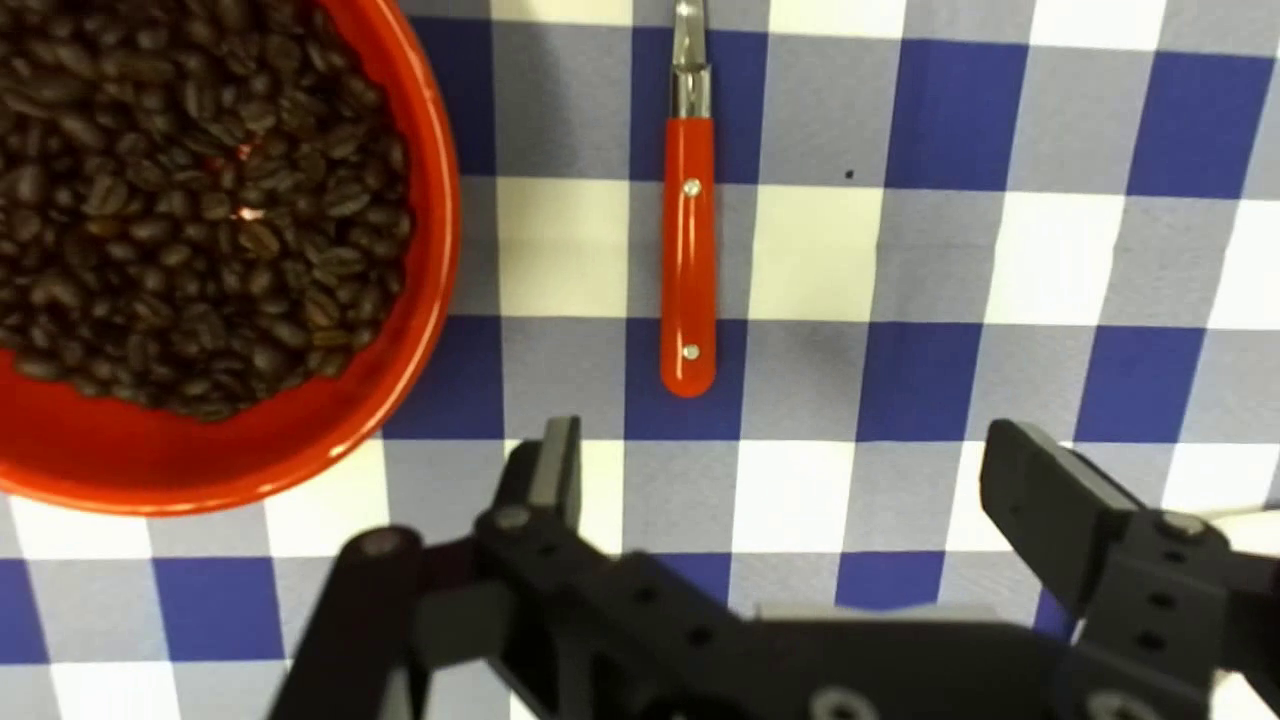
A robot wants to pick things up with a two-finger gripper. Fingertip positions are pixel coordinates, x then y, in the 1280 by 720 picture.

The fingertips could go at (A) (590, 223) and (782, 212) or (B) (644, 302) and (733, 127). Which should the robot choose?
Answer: A

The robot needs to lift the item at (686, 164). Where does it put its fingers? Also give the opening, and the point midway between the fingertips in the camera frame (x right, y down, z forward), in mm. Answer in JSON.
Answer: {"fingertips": [[612, 239], [759, 214]], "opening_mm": 46, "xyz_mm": [14, -41, 228]}

